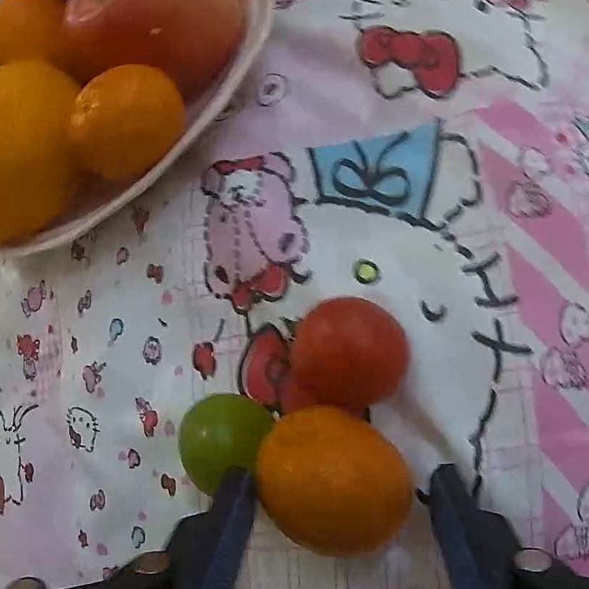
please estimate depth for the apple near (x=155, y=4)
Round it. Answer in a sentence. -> Seen from the camera, the apple near (x=155, y=4) lies at a depth of 5 inches.
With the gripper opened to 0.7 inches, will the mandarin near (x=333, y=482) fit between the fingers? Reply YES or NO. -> NO
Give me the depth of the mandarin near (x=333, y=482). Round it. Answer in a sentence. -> The mandarin near (x=333, y=482) lies at roughly 4 inches from the camera.
